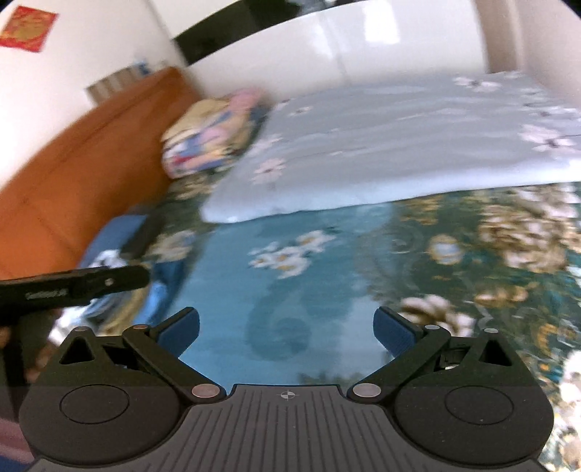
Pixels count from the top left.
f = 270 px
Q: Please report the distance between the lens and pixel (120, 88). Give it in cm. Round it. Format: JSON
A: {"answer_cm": 117}
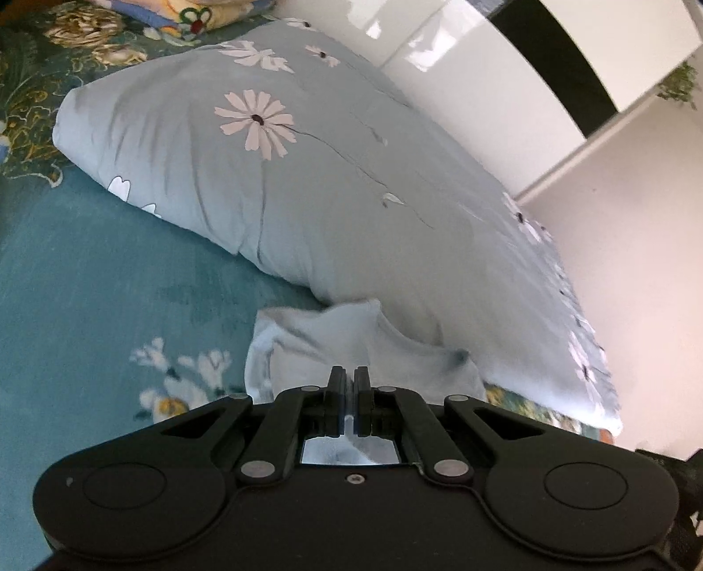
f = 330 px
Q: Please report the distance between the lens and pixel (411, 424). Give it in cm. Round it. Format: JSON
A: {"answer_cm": 8}
